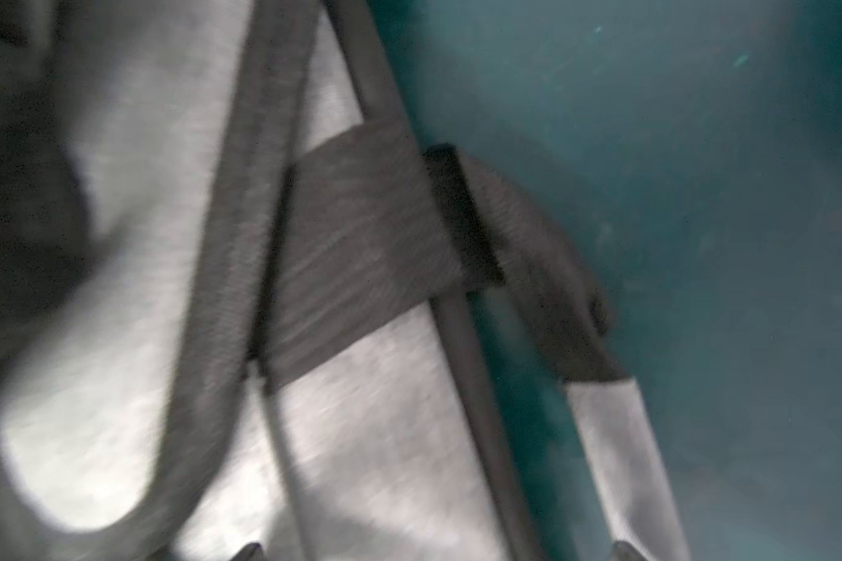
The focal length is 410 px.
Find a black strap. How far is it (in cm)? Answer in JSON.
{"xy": [369, 243], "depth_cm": 8.4}
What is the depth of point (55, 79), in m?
0.08
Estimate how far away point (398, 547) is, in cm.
9.2
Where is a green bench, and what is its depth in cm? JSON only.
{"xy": [782, 295], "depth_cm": 9.7}
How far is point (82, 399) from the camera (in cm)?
8.7
